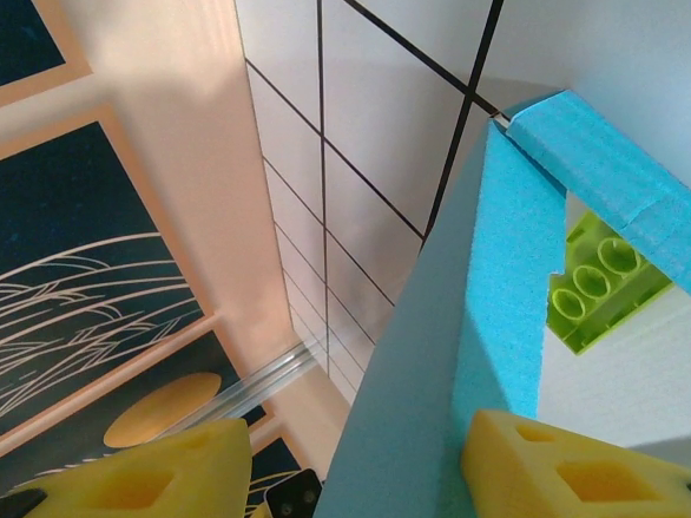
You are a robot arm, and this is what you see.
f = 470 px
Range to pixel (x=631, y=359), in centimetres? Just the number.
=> 17.6
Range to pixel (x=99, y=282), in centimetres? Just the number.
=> 41.8
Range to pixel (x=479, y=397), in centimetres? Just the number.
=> 10.5
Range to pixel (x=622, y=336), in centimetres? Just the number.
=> 17.4
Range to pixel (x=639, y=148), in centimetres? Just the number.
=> 13.2
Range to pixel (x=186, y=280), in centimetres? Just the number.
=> 49.8
